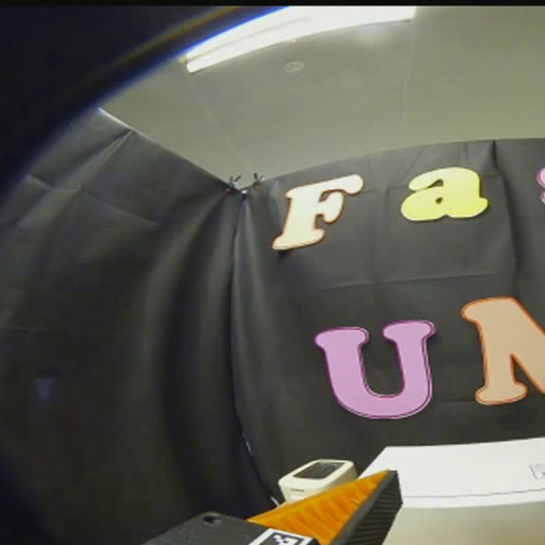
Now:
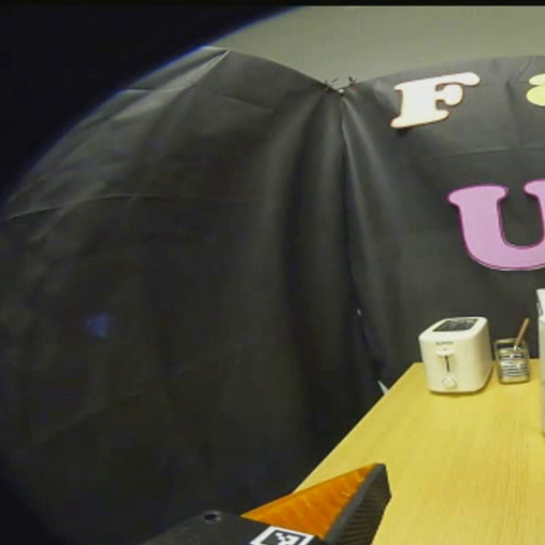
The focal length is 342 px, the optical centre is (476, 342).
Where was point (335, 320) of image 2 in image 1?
[222, 451]
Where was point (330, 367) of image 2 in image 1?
[219, 492]
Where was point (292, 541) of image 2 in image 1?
on the gripper
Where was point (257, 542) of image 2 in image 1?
on the gripper
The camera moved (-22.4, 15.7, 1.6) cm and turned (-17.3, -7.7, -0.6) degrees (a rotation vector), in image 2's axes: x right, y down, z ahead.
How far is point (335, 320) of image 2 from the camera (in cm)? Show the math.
In image 1: (222, 451)
Lens distortion: too large to triangulate
Depth by eye ≈ 83.9 cm
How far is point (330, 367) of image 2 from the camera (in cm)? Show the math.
In image 1: (219, 492)
Lens distortion: too large to triangulate
Depth by eye ≈ 83.7 cm
